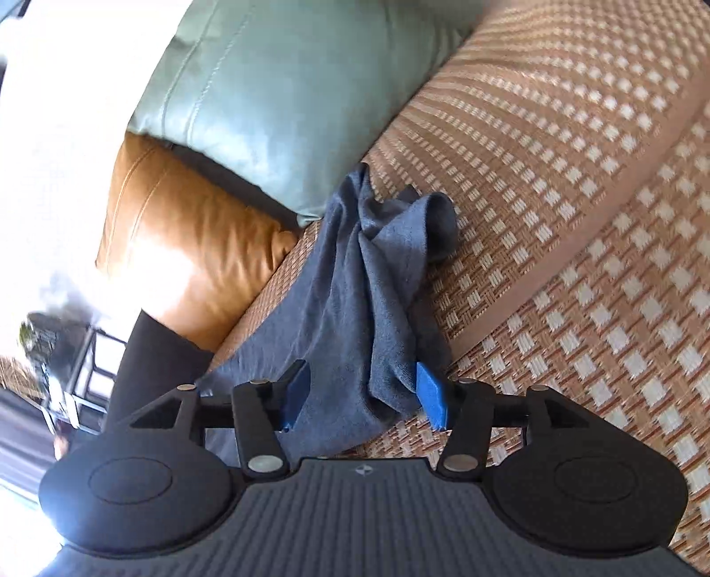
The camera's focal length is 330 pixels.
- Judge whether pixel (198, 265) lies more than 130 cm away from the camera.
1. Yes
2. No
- 2.
